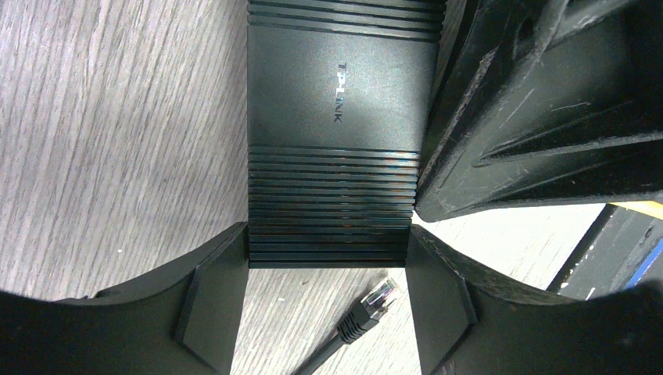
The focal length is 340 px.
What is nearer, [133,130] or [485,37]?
[485,37]

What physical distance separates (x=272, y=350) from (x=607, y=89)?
0.185 metres

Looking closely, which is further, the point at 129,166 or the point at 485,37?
the point at 129,166

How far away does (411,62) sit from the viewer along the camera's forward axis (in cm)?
11.7

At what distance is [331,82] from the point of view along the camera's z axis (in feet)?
0.379

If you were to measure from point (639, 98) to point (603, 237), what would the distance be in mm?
177

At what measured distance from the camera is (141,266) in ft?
0.491

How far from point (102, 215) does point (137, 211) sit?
0.54 inches

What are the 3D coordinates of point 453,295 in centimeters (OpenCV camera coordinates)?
(3.1, 2.7, 8.5)

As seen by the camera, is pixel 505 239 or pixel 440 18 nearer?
pixel 440 18

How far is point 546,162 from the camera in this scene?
0.378 feet

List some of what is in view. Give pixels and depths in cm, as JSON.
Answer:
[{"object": "loose black plug", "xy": [370, 305], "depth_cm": 18.0}, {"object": "switch", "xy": [336, 94], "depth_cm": 11.7}]

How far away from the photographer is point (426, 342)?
109mm

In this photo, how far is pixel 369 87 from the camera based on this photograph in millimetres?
118

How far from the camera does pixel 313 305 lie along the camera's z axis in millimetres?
182

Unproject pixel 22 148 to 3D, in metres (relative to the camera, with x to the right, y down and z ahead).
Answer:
(-0.114, -0.015, 0.123)

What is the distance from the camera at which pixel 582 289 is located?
9.36 inches

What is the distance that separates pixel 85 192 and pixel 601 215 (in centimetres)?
28.8
